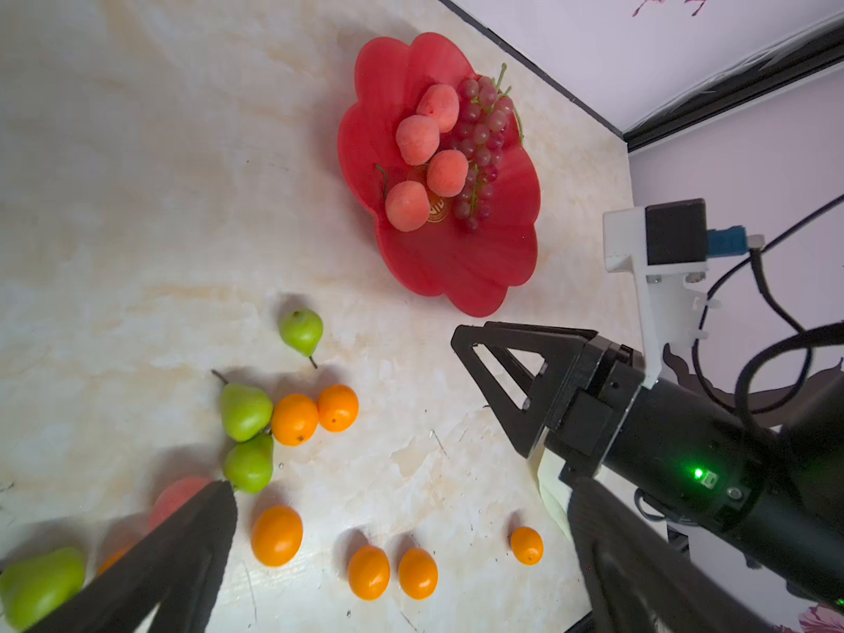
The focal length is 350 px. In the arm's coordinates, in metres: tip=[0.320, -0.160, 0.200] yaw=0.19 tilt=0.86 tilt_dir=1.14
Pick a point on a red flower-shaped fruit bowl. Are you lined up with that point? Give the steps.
Red flower-shaped fruit bowl: pixel (457, 275)
Spot straight below the gripper: (250, 430)
Error right in the image ≈ 0.193 m
Error up in the image ≈ 0.127 m
Image right, in the arm's axes = (cos(yaw), sin(yaw)) = (cos(0.19), sin(0.19)) = (0.982, 0.189)
Image up, in the arm's axes = (-sin(yaw), cos(yaw)) = (-0.189, 0.982)
Move = error right × image right + error up × image up = 0.193 × (0.982, 0.189) + 0.127 × (-0.189, 0.982) = (0.166, 0.161) m
Target = tip + move = (0.320, -0.160) + (0.166, 0.161) = (0.486, 0.001) m
Length of the move = √(0.166² + 0.161²) = 0.231 m
Lined up (within 0.02 m)? 0.231 ≥ 0.02, so no
